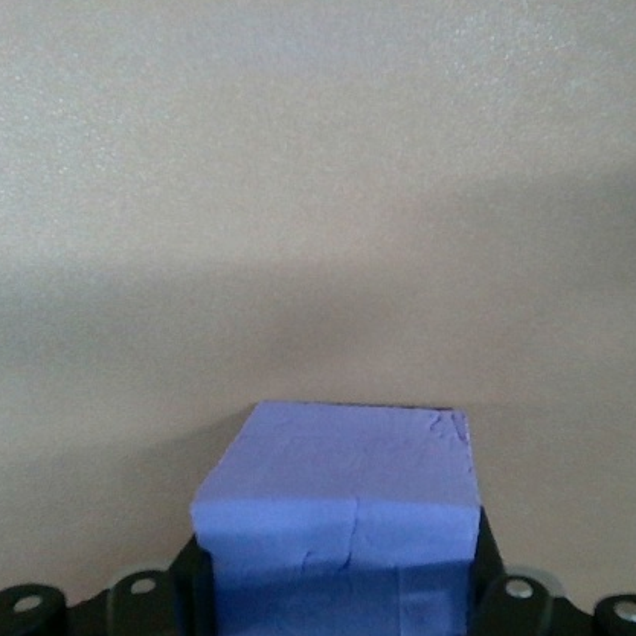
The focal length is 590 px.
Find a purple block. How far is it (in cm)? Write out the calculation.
Pixel: (336, 517)
Endpoints: (200, 544), (475, 544)
Apparent size = 475 - 200 = 275 px
True size: about 6.0 cm
Distance = focal length * true size / apparent size = 590 * 6.0 / 275 = 12.9 cm
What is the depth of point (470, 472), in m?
0.141
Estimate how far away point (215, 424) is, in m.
0.179
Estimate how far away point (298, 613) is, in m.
0.133
